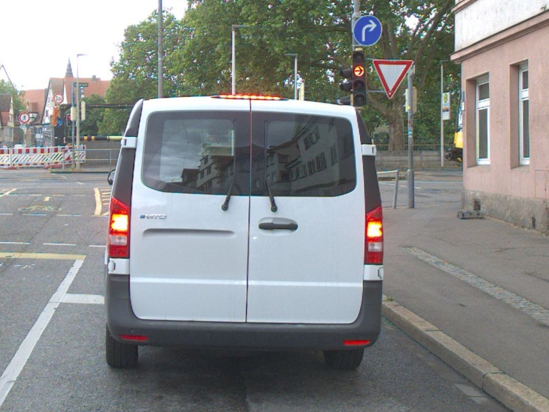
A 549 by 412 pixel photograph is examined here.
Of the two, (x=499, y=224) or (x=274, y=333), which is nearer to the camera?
(x=274, y=333)

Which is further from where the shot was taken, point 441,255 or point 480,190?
point 480,190

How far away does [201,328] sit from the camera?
17.7 feet

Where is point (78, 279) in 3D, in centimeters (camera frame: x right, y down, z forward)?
(-229, 82, 998)

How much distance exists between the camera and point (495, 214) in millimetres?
17748

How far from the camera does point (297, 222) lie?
5.53 metres

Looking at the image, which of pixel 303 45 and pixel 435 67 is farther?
pixel 435 67

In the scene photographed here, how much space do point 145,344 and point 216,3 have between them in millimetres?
39459

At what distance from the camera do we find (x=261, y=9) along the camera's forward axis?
42.4m

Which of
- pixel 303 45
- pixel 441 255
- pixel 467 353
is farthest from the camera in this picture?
pixel 303 45

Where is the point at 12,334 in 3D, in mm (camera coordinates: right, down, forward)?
(-2187, 1025, 7115)

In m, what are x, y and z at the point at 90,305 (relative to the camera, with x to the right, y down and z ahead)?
(-1.82, 0.94, 8.47)

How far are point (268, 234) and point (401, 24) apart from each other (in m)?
40.5

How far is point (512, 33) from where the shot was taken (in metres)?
16.0

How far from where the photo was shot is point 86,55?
39466 millimetres

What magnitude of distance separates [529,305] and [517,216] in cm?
775

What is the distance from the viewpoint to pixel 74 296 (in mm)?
8801

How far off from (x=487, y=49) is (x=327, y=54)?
31.1m

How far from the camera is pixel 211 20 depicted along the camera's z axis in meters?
44.6

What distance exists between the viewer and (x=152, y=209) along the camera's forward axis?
17.7ft

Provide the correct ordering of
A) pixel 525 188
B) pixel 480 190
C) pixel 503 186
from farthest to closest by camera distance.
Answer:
pixel 480 190 > pixel 503 186 > pixel 525 188

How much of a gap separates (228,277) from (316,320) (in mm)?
620

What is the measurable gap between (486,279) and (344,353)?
528 centimetres
